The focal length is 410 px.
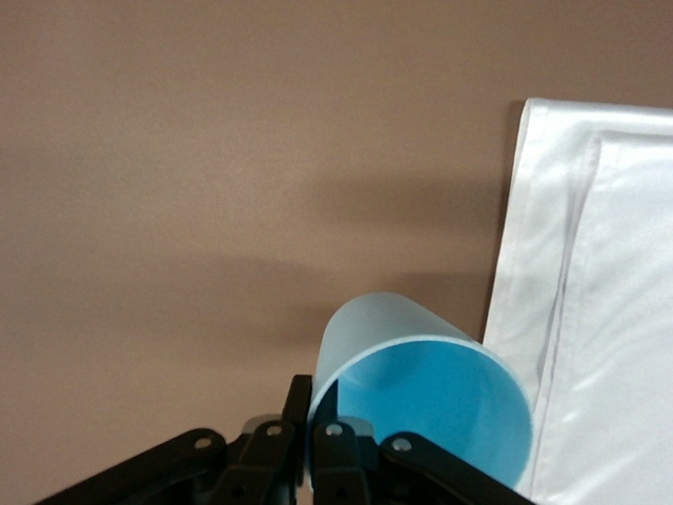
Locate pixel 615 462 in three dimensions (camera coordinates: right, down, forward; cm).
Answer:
(19.2, 14.3, 28.1)

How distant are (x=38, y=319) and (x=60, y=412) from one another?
0.070 m

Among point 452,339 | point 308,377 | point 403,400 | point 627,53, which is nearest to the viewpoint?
point 452,339

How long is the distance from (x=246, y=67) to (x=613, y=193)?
9.41 inches

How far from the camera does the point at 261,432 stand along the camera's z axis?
0.119 m

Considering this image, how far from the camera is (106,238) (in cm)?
26.8

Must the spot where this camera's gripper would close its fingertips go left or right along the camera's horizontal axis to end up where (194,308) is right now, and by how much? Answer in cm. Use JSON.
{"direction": "left", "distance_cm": 8.8}

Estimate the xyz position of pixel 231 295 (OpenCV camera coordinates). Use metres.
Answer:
(-0.072, 0.025, 0.272)

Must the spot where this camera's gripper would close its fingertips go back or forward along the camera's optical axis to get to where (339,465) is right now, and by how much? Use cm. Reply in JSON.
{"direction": "back", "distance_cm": 6.8}

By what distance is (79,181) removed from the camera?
26.3 cm

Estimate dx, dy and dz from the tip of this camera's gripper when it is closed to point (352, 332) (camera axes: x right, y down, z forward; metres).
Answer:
(0.015, -0.034, -0.011)

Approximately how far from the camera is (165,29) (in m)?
0.246

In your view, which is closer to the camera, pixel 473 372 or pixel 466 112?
pixel 473 372

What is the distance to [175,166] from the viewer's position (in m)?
0.259

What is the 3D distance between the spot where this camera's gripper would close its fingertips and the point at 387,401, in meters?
0.052

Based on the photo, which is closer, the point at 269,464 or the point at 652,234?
the point at 269,464

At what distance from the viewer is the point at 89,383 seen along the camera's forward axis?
0.938 feet

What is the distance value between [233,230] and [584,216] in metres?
0.222

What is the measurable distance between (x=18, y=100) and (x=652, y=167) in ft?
1.299

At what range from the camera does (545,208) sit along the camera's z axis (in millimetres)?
254

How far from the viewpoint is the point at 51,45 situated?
250 millimetres

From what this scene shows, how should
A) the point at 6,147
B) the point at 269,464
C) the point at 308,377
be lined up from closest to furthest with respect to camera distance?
the point at 269,464
the point at 308,377
the point at 6,147

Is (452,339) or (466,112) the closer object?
(452,339)

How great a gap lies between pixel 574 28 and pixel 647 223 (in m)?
0.127

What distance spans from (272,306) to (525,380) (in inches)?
6.97

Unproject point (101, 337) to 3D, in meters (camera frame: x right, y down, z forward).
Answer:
(-0.165, 0.055, 0.280)

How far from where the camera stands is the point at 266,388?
28.2 cm
